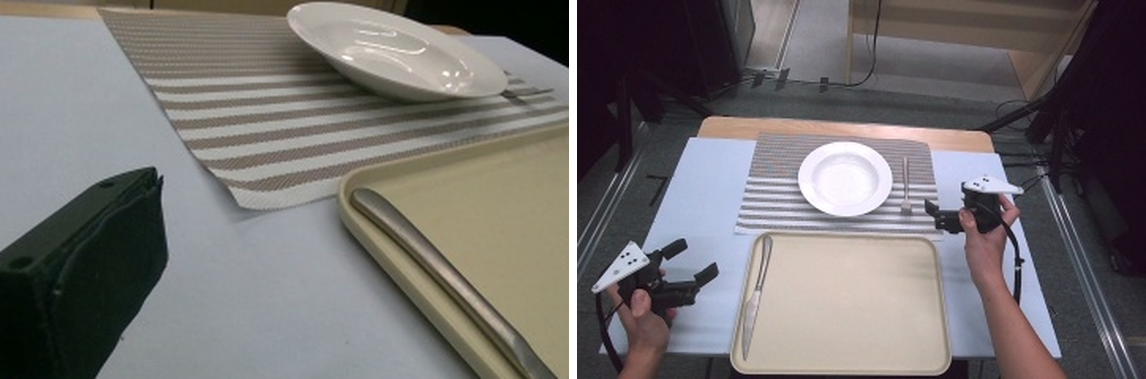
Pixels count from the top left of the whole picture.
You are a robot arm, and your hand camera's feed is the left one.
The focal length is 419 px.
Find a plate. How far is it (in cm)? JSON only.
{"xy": [398, 51], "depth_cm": 45.8}
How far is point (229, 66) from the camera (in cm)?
34.5
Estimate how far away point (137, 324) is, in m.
0.15
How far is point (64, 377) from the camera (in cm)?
5.9
